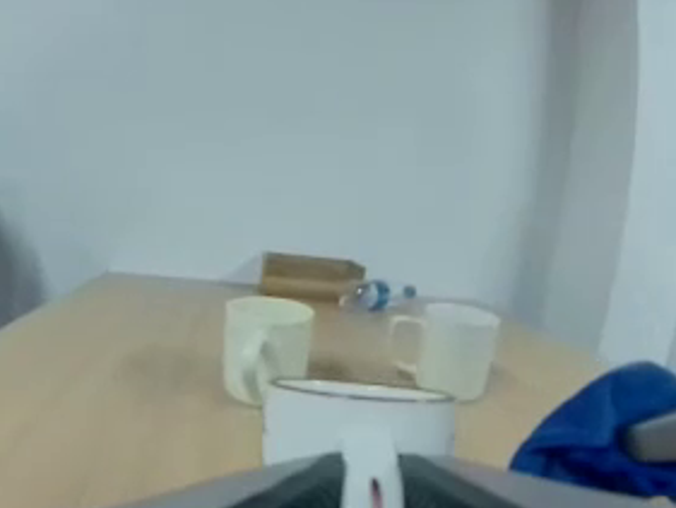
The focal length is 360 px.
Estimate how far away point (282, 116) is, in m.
0.783
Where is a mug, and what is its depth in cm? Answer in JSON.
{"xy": [268, 338], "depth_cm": 30.9}
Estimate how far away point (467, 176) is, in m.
0.938
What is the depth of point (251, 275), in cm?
83.6
